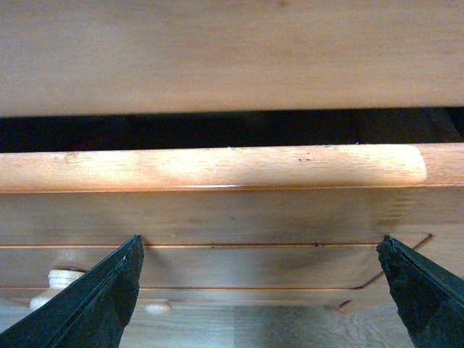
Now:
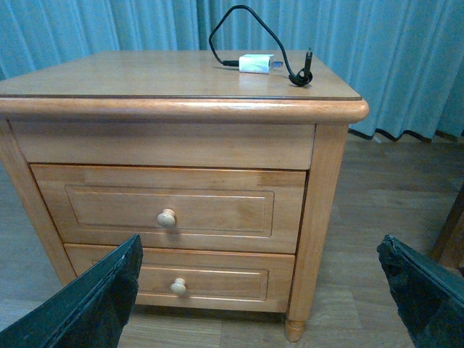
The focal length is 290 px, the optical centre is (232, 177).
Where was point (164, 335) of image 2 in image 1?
[162, 318]
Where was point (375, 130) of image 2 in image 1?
out of view
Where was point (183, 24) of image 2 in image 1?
out of view
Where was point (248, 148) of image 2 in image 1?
[374, 15]
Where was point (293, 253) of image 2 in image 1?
hidden
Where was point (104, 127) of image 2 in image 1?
out of view
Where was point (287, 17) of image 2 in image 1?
out of view
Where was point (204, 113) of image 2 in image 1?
out of view
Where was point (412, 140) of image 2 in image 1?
out of view
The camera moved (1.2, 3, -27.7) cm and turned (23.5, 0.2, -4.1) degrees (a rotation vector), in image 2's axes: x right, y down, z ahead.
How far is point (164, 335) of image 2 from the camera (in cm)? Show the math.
Match in image 1: (162, 318)
Lens distortion: small
Without the rotation = (162, 318) rotated by (-23.5, -0.2, 4.1) degrees = (115, 507)
Parallax in y = 507 - 335 = 172 px
Pixels from centre = 507 - 177 = 330 px
Depth = (focal length * move down - pixels from centre * move ahead) / parallax = (290 * 3 - 330 * (-27.7)) / 172 = (870 - (-9141)) / 172 = 10011 / 172 = 58.2 cm
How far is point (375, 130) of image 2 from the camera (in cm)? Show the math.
Match in image 1: out of view, so can't triangulate
Estimated depth: about 140.2 cm
